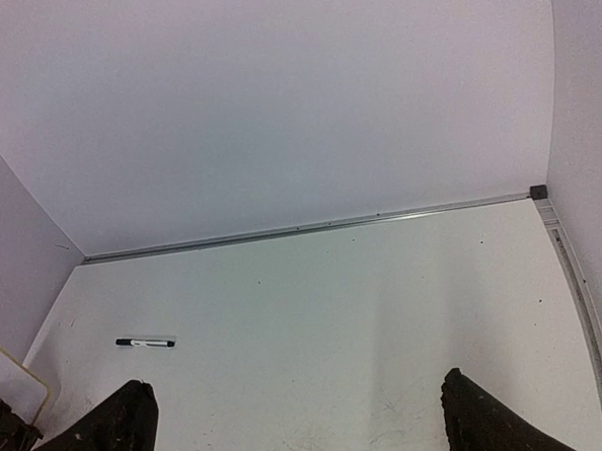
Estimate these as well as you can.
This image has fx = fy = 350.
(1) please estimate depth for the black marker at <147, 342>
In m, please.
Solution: 0.552 m
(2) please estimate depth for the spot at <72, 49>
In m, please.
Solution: 0.454 m
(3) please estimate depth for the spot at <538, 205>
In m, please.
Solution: 0.478 m
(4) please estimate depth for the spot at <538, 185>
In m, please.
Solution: 0.497 m
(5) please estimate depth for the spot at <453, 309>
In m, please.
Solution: 0.414 m
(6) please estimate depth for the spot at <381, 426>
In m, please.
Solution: 0.342 m
